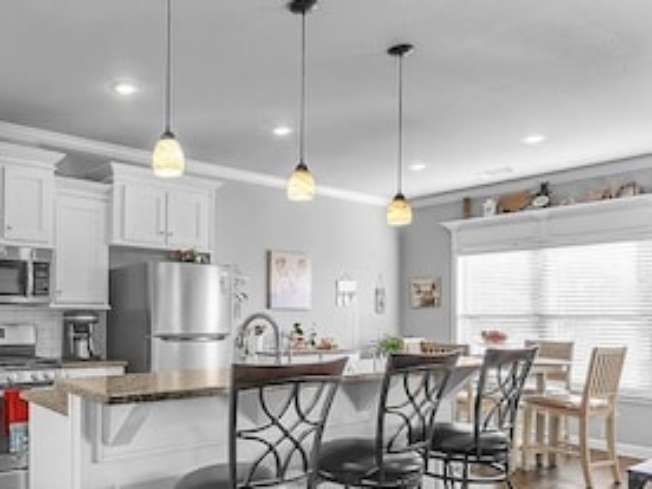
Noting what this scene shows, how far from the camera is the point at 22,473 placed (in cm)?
330

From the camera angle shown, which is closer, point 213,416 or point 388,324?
point 213,416

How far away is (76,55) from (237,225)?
2.93m

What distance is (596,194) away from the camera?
6.58 m

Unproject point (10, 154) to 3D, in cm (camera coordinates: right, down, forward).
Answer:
(-217, -64, 377)

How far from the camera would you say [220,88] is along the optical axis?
3909mm

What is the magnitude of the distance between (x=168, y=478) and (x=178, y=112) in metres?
2.91

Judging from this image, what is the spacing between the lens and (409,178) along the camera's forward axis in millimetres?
6688

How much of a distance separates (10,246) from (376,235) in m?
4.69

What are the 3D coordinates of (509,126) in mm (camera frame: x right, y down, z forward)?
(1270, -853, 5236)

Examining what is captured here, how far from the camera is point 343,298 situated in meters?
7.10

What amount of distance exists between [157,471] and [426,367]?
1.04 m

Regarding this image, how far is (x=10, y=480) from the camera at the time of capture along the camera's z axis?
3.24 metres

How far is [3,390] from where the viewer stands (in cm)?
328

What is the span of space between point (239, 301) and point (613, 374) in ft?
10.1

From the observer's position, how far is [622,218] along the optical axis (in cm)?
642

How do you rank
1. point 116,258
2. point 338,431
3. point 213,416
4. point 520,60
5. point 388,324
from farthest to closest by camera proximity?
point 388,324 → point 116,258 → point 520,60 → point 338,431 → point 213,416

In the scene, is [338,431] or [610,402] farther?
[610,402]

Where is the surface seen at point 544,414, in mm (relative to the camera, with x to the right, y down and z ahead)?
(1700, 1453, 5486)

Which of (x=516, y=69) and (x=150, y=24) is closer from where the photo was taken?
(x=150, y=24)

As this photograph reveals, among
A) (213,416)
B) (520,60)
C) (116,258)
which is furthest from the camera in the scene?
(116,258)

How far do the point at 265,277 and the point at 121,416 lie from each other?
4.36 m

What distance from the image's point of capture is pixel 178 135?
474 cm
